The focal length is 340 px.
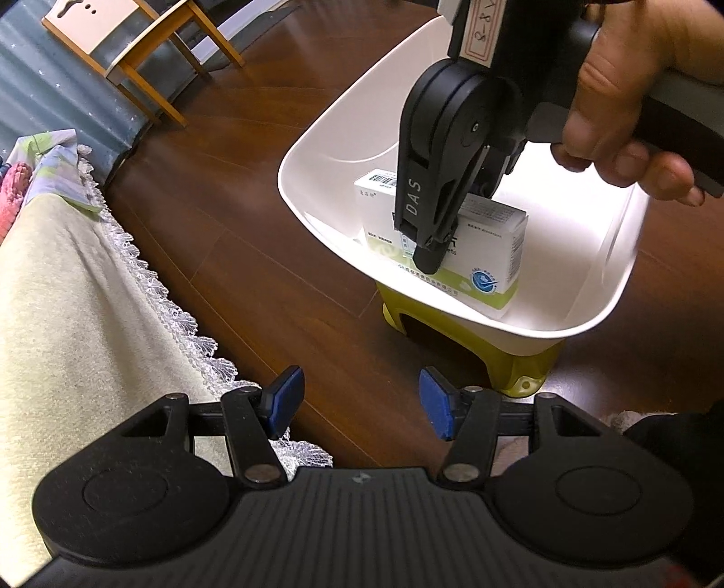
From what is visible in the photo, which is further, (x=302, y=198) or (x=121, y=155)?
(x=121, y=155)

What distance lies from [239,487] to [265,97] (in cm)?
105.0

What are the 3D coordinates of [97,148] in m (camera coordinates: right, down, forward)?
(-1.252, -0.686, 1.121)

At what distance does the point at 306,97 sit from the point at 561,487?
0.926m

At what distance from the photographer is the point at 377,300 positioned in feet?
1.562

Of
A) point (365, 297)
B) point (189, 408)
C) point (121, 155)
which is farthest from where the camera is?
point (121, 155)

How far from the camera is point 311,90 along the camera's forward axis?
775mm

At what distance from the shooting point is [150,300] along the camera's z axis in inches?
16.78

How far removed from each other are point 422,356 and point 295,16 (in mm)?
1584

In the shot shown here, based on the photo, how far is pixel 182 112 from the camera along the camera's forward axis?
1126 mm

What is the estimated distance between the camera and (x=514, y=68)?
0.096 meters

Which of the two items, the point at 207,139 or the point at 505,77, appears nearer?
the point at 505,77

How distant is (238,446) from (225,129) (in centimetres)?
103.5

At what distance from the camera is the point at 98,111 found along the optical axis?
1027 mm

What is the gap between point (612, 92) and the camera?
0.072m

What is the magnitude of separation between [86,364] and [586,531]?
292 mm

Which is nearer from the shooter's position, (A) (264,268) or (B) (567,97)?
(B) (567,97)

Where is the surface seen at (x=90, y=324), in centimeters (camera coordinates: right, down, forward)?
(-25.0, 2.7, 23.6)

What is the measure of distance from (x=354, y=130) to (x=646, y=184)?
194 mm

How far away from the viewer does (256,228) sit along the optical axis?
2.058 ft

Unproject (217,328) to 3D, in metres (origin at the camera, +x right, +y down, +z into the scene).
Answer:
(-0.265, 0.059, 0.572)

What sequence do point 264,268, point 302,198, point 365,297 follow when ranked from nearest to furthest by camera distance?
1. point 302,198
2. point 365,297
3. point 264,268

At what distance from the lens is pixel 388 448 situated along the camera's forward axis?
0.394 m
